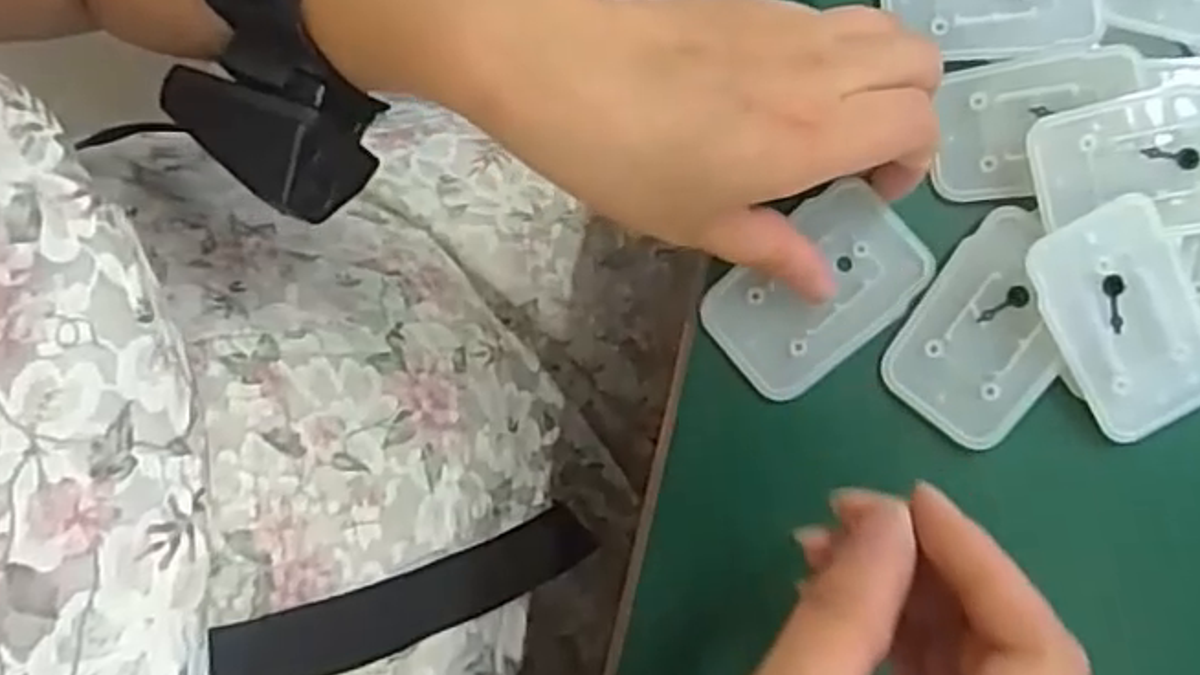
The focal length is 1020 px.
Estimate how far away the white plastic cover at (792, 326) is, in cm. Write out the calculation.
Edge pixels: (733, 366), (902, 219)
Actual size: about 7.1 cm
Size in the image = sqrt((902 - 733)^2 + (366 - 219)^2) = 224 px
Depth = focal length * actual size / size in the image = 1020 * 7.1 / 224 = 32.3 cm
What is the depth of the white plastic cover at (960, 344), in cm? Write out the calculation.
Edge pixels: (1041, 221), (908, 408)
Actual size: about 7.1 cm
Size in the image = sqrt((1041 - 908)^2 + (408 - 221)^2) = 229 px
Depth = focal length * actual size / size in the image = 1020 * 7.1 / 229 = 31.6 cm
